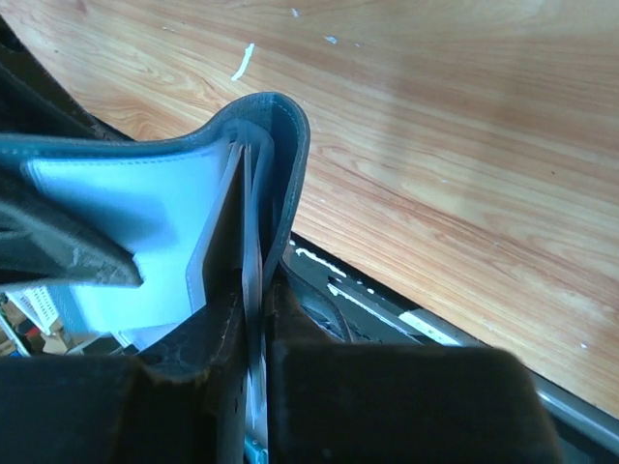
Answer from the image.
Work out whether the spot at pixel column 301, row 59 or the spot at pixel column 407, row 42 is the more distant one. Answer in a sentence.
The spot at pixel column 301, row 59 is further.

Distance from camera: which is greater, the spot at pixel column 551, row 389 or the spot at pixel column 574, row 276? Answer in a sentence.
The spot at pixel column 551, row 389 is deeper.

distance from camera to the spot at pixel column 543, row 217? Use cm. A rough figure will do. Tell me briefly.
Roughly 19 centimetres from the viewpoint.

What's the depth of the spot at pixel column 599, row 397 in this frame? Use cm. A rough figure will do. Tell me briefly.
21 centimetres, roughly.

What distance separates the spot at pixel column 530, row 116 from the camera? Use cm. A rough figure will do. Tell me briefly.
Somewhere near 17 centimetres.

